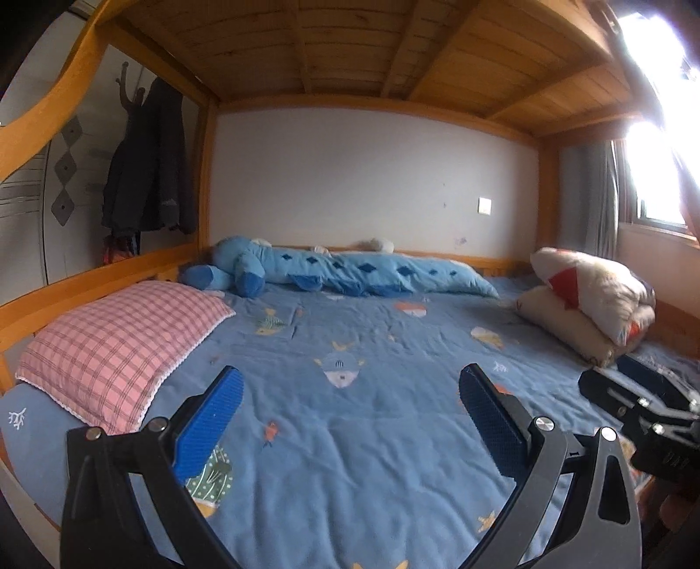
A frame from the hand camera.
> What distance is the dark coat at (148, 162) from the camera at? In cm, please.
77.2cm
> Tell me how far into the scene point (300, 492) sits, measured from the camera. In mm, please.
278mm
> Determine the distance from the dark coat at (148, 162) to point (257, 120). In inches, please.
24.8in
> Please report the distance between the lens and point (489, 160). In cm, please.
128.2cm
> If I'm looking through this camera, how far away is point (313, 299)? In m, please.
1.105m
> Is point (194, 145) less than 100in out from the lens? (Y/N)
Y
